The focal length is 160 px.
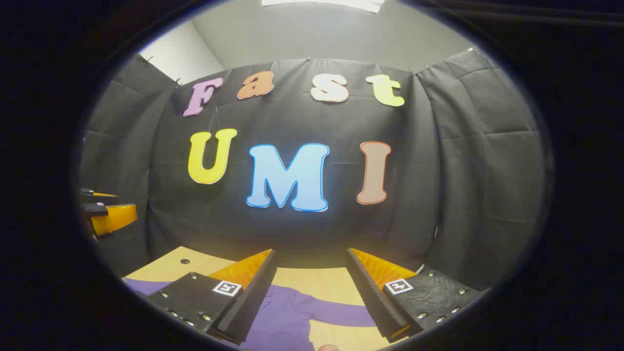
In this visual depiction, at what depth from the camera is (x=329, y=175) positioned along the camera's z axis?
0.672 m

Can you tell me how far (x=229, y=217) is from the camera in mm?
658

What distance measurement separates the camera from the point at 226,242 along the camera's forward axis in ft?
2.134

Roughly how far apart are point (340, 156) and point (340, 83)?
0.535 metres

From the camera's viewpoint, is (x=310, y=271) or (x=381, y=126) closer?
(x=310, y=271)

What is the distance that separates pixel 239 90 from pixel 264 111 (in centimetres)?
31.1

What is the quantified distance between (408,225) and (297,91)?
39.48 inches

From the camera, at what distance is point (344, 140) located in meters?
0.694

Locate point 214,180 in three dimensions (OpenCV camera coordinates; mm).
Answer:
(-479, 6, 662)

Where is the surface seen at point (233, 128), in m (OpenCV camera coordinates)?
(-0.412, -0.301, 0.708)

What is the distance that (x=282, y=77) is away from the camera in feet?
2.513

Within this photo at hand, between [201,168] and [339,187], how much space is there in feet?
2.310

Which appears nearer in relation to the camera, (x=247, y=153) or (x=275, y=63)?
(x=247, y=153)

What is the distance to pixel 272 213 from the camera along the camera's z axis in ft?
2.161

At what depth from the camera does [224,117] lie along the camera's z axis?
2.359 feet

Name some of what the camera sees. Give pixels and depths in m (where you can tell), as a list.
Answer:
- shirt (287, 316)
- table (317, 280): 0.559 m

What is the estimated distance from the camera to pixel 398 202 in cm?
68.6

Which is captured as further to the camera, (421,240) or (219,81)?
(219,81)
